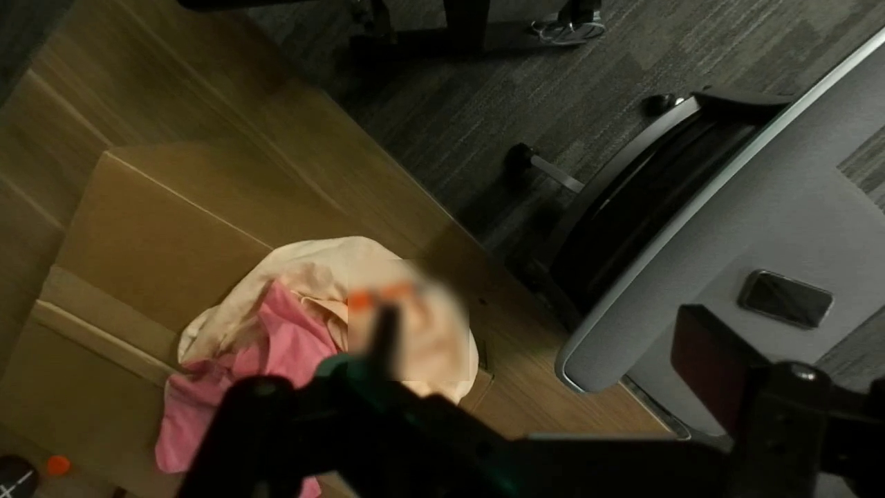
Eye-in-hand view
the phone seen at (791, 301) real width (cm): 7.7
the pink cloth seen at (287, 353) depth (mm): 451
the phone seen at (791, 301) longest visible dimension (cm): 16.1
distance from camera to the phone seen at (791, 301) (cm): 92.9
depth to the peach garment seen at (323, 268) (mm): 499
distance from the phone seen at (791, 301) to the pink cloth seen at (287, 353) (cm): 90.9
